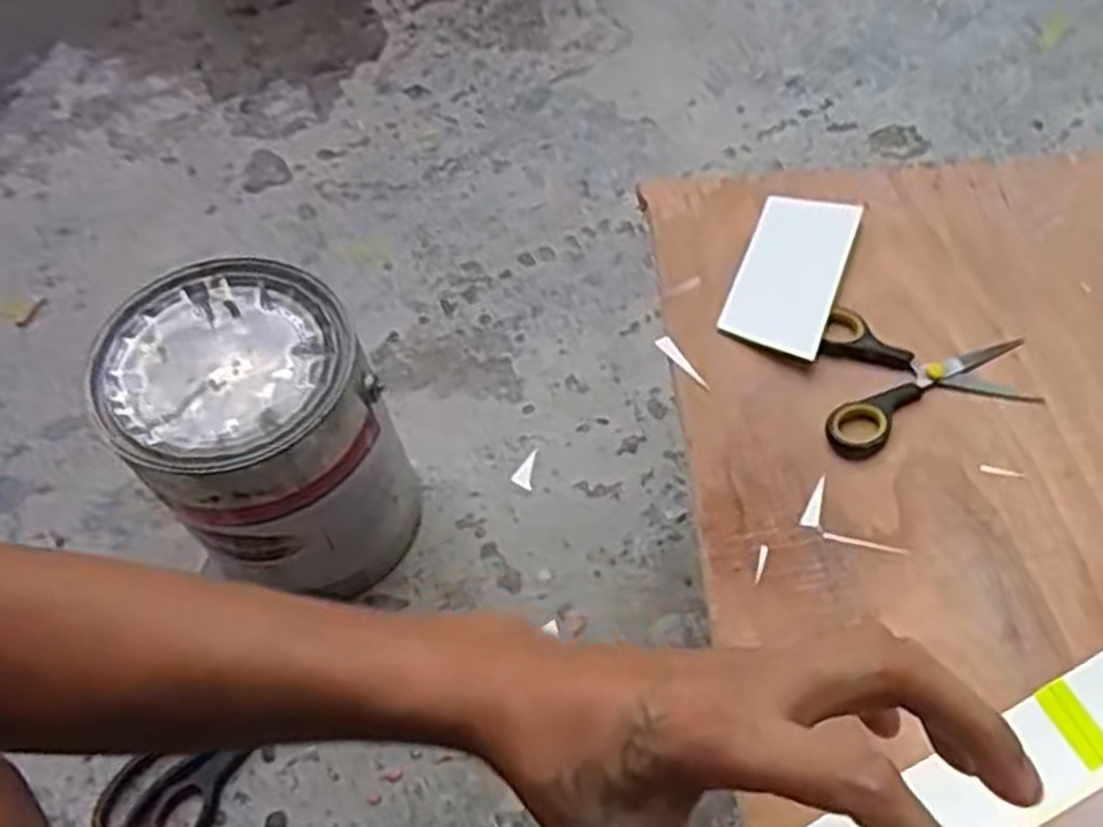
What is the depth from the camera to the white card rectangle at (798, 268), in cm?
56.2
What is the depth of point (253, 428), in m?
0.598
